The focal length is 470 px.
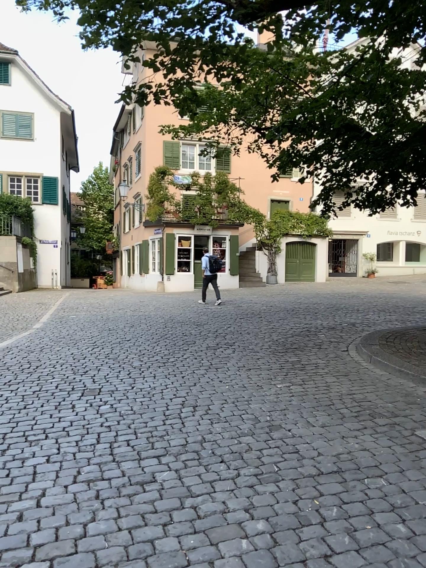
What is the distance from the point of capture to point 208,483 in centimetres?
293

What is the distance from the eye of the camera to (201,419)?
13.4 feet

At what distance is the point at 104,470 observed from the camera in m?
3.13

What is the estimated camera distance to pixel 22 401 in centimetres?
453

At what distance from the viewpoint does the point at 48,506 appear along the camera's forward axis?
270 centimetres

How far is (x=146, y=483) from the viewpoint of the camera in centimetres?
295

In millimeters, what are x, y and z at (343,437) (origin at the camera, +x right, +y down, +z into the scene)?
(1005, 1197, 3643)

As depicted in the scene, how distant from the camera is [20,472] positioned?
10.2 ft

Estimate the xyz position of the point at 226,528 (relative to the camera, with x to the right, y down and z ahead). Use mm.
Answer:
(65, 1283, 2459)

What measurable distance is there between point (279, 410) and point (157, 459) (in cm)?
137

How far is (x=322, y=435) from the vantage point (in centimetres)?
369

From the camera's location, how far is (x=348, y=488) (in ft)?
9.40

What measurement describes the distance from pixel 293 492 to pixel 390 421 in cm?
153

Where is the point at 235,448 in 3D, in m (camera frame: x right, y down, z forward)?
(0.16, 1.22, 3.46)
